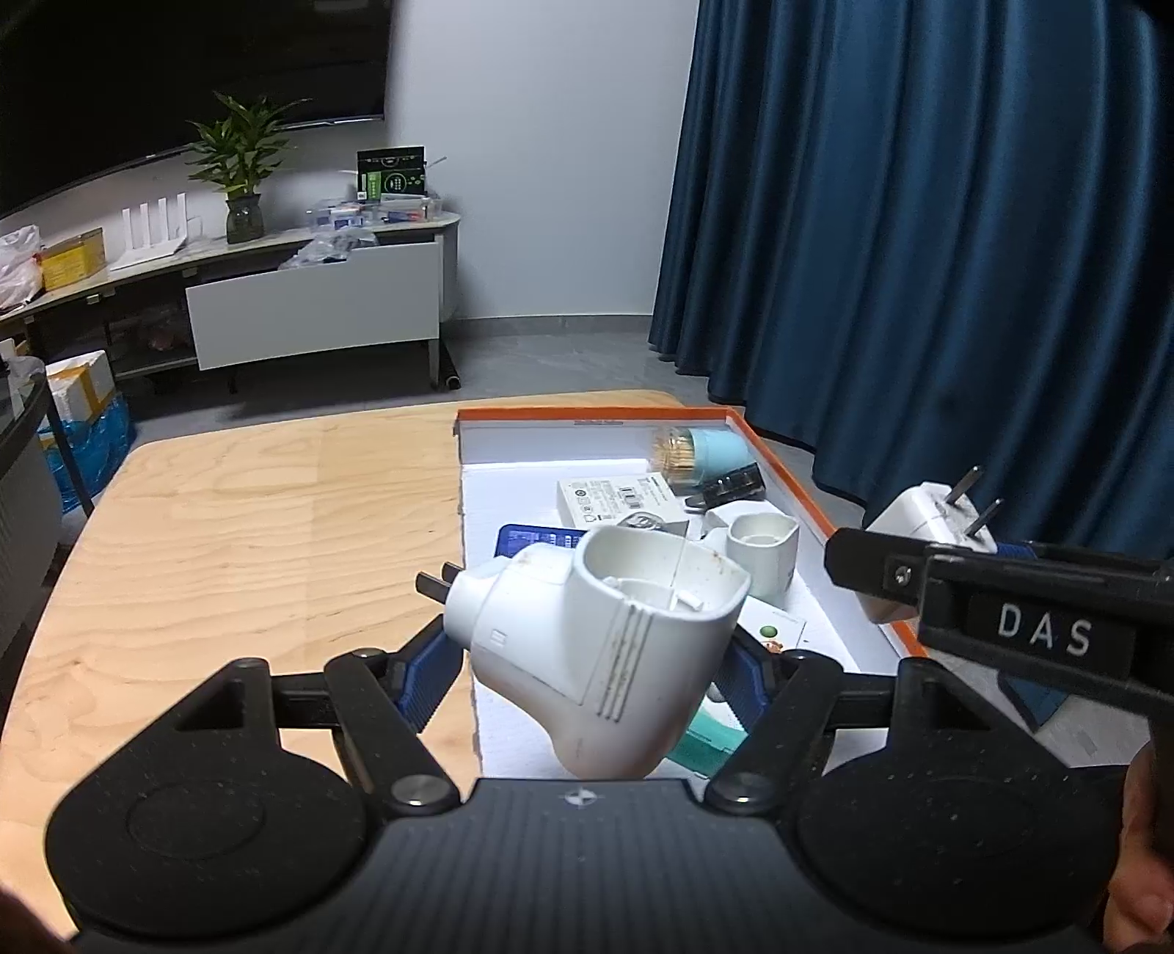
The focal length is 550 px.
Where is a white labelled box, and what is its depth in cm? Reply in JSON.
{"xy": [616, 500], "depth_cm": 34.3}
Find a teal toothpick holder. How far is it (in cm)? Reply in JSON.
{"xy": [701, 452], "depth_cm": 38.5}
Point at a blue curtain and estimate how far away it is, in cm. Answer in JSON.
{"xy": [954, 257], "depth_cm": 73.2}
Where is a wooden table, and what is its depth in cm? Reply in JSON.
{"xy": [219, 529], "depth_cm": 31.9}
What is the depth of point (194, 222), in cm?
104.6
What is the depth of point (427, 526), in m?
0.345
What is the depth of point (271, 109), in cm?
89.0
